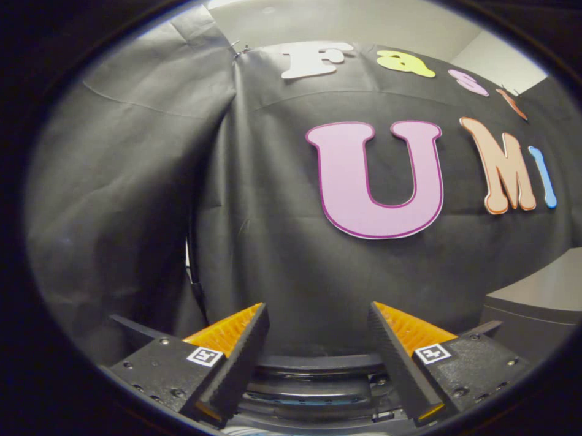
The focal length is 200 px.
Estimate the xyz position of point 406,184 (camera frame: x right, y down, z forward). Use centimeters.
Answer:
(22.9, -8.2, 35.0)

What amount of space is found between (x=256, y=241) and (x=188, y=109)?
37.6 centimetres

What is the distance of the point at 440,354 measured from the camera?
4.6cm

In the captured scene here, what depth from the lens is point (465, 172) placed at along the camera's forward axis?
309 mm

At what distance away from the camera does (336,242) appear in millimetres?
386

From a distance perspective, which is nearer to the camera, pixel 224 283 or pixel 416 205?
pixel 416 205

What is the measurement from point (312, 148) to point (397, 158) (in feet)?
0.603

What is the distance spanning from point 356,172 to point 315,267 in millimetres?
235

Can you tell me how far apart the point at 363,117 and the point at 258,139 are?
0.252 meters

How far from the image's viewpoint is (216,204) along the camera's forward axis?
399 millimetres

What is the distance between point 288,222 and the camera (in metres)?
0.411

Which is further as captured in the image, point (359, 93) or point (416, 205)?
point (359, 93)

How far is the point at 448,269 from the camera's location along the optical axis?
12.40 inches

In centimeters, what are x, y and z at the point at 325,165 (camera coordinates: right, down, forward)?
(6.8, -12.7, 39.8)

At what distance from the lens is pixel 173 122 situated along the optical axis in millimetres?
306

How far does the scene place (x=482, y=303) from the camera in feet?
0.883

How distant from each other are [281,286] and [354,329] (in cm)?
19.5

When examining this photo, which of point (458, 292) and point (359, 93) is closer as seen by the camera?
point (458, 292)

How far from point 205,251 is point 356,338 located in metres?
0.395

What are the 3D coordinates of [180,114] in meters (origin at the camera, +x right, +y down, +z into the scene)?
(-0.246, -0.249, 0.322)

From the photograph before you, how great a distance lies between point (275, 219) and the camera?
0.416 meters
